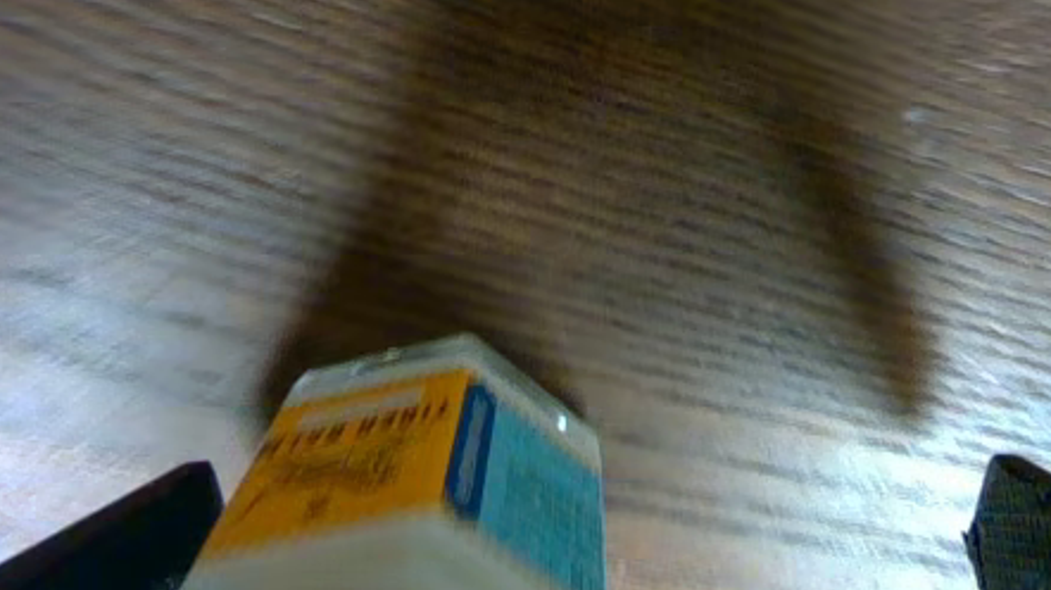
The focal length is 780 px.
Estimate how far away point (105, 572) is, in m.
0.07
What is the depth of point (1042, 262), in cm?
9.5
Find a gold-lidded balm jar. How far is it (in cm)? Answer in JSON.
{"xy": [407, 524], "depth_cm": 6.8}
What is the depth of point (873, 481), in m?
0.11
